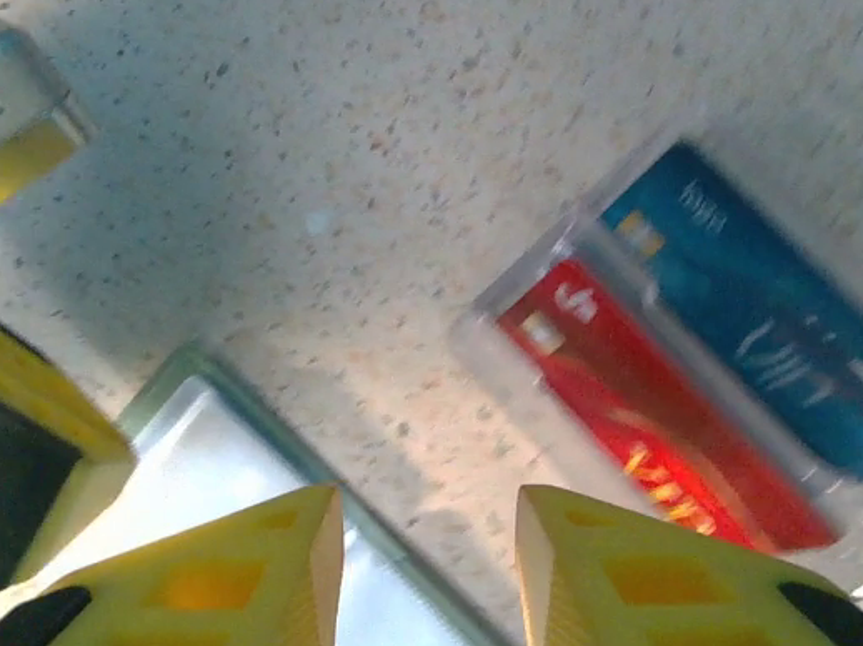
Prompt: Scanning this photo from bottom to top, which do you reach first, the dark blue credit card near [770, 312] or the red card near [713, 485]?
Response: the red card

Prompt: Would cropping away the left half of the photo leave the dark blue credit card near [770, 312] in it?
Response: yes

